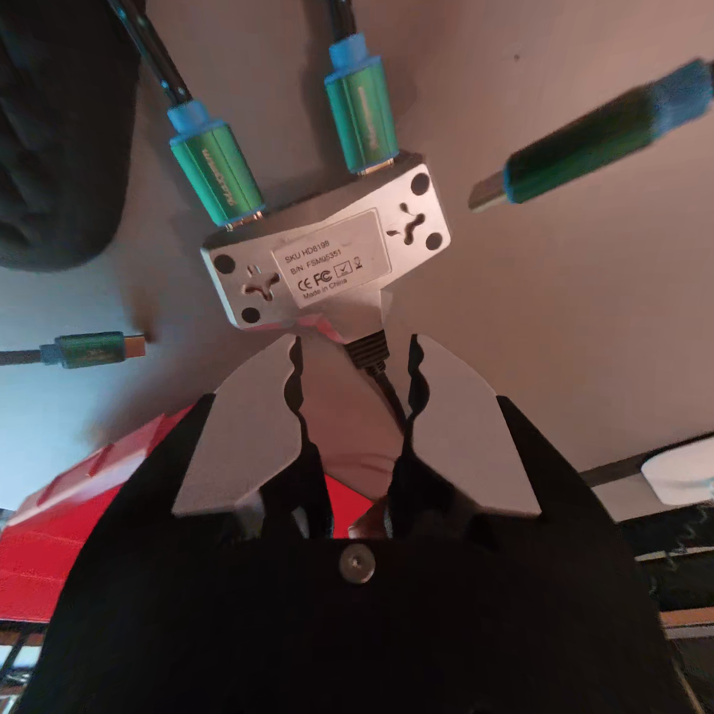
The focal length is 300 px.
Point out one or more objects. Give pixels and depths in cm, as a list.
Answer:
- silver HDMI switch (328,263): 11.8 cm

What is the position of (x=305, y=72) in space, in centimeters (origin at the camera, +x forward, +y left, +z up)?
(10.1, 1.7, 9.6)

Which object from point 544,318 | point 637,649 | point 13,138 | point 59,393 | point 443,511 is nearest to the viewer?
point 637,649

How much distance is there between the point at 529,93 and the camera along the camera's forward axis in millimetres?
106

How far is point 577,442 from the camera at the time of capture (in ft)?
0.870

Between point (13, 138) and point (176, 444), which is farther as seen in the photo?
point (13, 138)

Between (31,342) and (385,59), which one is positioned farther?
(31,342)

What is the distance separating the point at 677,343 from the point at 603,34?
0.179m

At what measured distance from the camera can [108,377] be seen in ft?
0.650

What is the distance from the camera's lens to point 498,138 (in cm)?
11.5

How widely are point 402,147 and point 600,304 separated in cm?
13.9

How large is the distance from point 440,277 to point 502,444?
0.330 ft

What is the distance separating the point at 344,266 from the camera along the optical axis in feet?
0.394

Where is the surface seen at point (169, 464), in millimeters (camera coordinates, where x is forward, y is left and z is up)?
(70, 44, -25)

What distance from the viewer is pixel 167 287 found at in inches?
6.09

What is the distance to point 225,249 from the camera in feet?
0.358

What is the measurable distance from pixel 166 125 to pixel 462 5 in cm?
10.6

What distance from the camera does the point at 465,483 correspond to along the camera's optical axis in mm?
67
